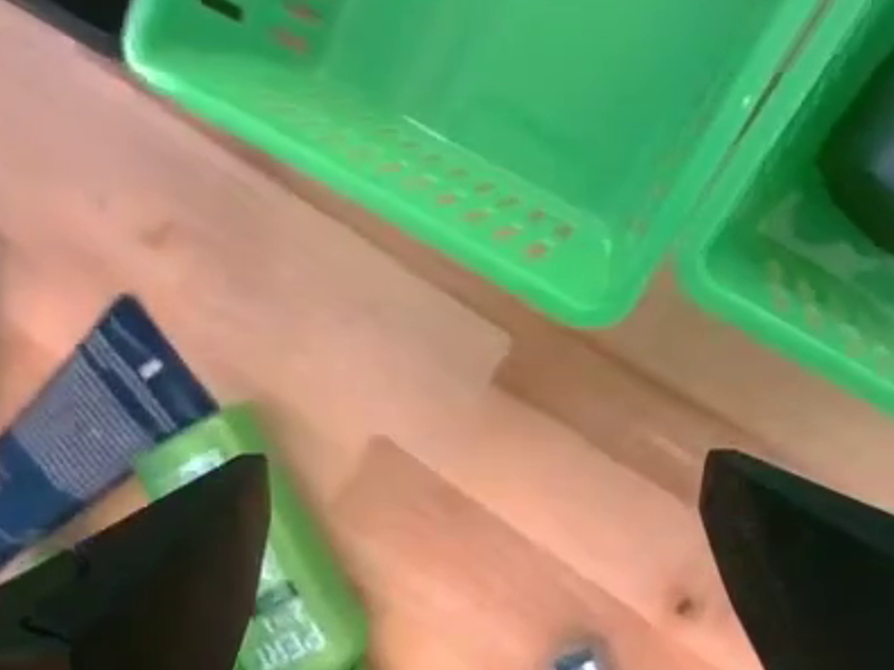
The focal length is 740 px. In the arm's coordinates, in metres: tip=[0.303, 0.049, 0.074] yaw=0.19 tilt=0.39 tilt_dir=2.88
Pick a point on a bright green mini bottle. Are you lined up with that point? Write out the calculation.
Bright green mini bottle: at (304, 650)
Going straight down, the gripper lands at: (592, 383)
Offset right in the picture ≈ -0.069 m
Offset up in the picture ≈ -0.073 m
Picture right, in the arm's axes = (cos(yaw), sin(yaw)) = (cos(0.19), sin(0.19)) = (0.982, 0.189)
Picture up, in the arm's axes = (-sin(yaw), cos(yaw)) = (-0.189, 0.982)
Move = offset right * picture right + offset up * picture up = -0.069 * (0.982, 0.189) + (-0.073) * (-0.189, 0.982) = (-0.054, -0.085) m
New position = tip + move = (0.303, 0.049) + (-0.054, -0.085) = (0.249, -0.036) m
Distance to move = sqrt((-0.054)^2 + (-0.085)^2) = 0.101 m
Lined up (within 0.02 m)? 0.101 >= 0.02, so no
